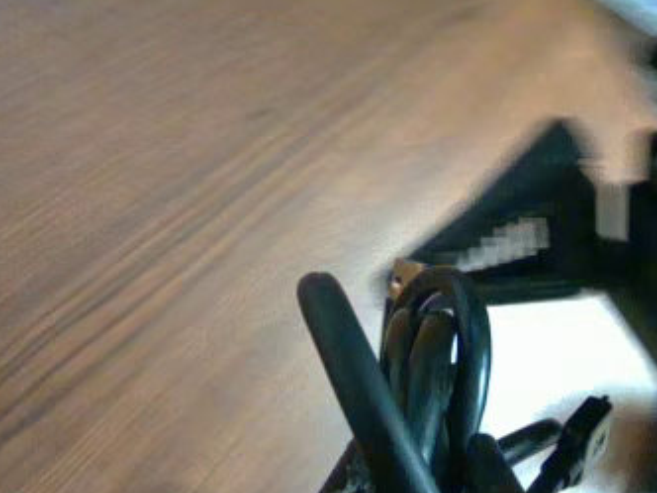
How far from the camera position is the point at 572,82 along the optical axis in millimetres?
530

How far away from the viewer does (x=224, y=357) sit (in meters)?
0.331

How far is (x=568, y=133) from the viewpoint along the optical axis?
18.8cm

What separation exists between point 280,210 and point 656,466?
1.059 feet

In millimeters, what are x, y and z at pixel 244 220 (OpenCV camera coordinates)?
(-43, -14, 359)

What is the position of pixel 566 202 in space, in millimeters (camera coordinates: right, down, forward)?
(75, -14, 195)

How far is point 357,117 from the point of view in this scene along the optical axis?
16.31 inches

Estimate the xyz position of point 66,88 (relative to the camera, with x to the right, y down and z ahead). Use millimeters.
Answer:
(-127, -79, 342)

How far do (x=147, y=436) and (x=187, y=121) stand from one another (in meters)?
0.163

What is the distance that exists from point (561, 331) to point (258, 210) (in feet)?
0.740

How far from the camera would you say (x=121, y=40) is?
1.188ft

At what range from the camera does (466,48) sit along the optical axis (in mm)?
481

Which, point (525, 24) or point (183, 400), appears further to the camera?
point (525, 24)

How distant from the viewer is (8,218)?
31.1 cm

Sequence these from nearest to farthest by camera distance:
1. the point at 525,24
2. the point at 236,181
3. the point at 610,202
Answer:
1. the point at 610,202
2. the point at 236,181
3. the point at 525,24

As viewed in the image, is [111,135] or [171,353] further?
[111,135]

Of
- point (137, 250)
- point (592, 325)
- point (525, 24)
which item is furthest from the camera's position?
point (525, 24)

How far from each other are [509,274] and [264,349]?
0.168m

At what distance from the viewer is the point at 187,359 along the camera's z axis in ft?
1.060

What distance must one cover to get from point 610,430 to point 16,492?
1.144ft

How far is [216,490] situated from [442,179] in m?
0.236

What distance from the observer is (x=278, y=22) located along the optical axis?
41.1 centimetres

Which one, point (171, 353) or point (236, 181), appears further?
point (236, 181)
